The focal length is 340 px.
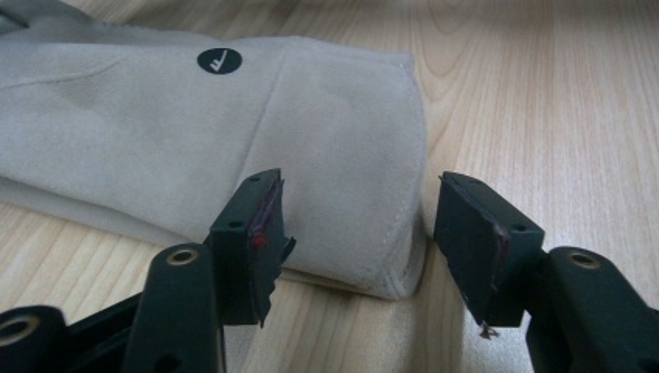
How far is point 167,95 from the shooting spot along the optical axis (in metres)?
0.106

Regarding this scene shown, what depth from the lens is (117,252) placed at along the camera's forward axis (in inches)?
4.50

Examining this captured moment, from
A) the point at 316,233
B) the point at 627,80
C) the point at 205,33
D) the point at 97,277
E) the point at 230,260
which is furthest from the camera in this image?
the point at 205,33

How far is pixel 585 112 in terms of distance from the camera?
13.0 centimetres

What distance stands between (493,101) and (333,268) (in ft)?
0.327

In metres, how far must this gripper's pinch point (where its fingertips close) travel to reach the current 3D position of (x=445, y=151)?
0.042

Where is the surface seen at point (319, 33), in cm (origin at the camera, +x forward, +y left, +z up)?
(17.2, 0.5, 7.8)

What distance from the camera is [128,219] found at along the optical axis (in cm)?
10.9

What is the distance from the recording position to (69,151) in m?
0.105

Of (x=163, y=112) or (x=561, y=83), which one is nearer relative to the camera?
(x=163, y=112)

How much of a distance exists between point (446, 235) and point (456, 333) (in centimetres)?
3.1

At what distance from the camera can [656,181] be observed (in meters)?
0.113

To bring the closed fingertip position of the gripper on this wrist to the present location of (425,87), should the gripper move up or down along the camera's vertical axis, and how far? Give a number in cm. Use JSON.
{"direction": "up", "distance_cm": 5.0}

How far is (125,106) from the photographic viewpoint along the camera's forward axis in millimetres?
107

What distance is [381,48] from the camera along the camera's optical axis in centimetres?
16.0

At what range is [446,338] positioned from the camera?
9.5 cm

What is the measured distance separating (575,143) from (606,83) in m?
0.037

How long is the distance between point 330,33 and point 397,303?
0.135 metres

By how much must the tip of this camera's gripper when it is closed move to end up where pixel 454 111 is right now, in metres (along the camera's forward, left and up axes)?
(0.023, -0.041, 0.038)

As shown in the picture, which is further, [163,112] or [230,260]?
[163,112]

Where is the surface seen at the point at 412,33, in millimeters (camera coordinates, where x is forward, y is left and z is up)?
(164, -40, 75)

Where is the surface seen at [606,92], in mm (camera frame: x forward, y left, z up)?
(134, -111, 38)

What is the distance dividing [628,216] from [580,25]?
0.324 ft

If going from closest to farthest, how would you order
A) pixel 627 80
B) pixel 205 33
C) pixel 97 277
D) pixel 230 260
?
pixel 230 260, pixel 97 277, pixel 627 80, pixel 205 33

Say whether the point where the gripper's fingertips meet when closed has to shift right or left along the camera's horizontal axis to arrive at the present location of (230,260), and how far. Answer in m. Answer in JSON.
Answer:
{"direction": "left", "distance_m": 0.029}

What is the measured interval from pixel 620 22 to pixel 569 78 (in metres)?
0.046

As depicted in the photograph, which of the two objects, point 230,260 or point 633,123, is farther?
point 633,123
